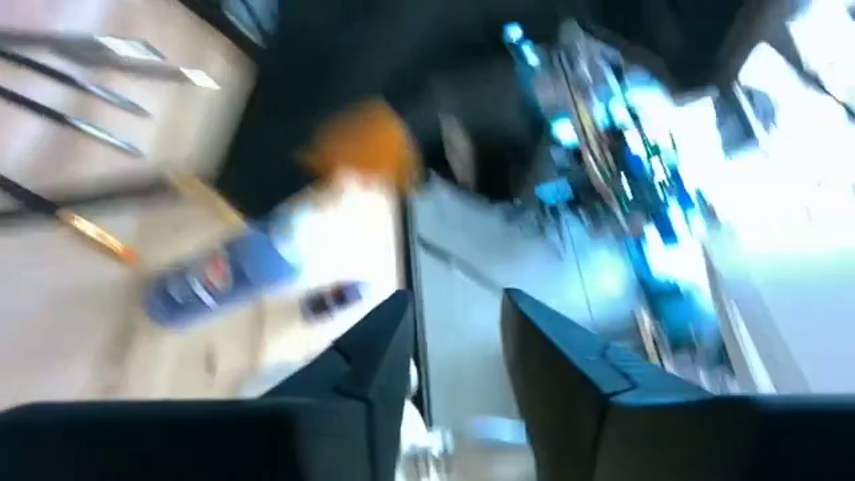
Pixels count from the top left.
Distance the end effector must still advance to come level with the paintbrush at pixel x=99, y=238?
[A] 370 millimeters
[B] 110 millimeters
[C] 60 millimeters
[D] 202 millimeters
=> D
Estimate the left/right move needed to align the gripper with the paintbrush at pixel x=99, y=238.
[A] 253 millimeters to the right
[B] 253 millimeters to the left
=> B
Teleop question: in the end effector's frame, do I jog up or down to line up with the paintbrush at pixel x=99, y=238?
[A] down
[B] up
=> A
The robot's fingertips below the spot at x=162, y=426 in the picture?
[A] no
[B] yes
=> A
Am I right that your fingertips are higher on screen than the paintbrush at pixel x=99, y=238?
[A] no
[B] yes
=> A
